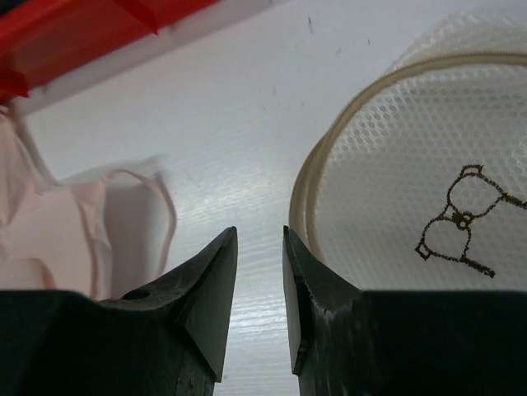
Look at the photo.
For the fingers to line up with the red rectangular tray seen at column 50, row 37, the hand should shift 6 in left.
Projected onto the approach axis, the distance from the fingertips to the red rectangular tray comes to 6 in.
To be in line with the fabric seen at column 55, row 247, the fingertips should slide 6 in left.
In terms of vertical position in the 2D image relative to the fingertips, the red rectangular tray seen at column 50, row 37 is further up.
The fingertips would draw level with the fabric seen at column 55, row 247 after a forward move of 2 in.
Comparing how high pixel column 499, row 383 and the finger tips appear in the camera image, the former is lower.
